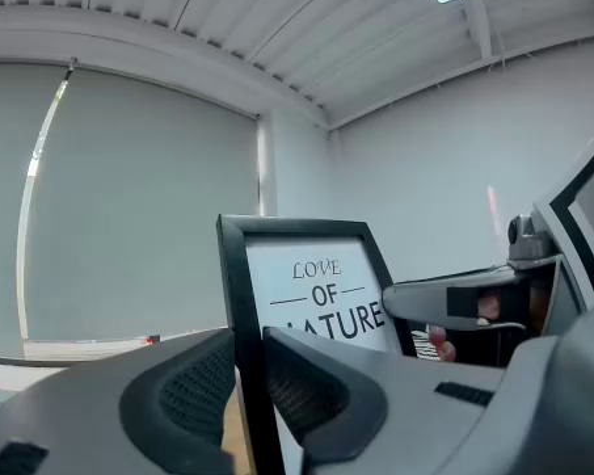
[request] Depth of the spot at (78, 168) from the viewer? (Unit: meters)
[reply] Roughly 0.803 m from the viewpoint.
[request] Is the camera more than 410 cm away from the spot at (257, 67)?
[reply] no
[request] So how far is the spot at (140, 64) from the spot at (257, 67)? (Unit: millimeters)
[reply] It comes to 1205 mm.
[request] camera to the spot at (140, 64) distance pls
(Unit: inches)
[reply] Close to 39.7 in.
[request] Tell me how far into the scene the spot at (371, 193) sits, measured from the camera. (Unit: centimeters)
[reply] The spot at (371, 193) sits about 249.2 cm away.
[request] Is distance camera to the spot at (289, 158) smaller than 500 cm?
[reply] yes
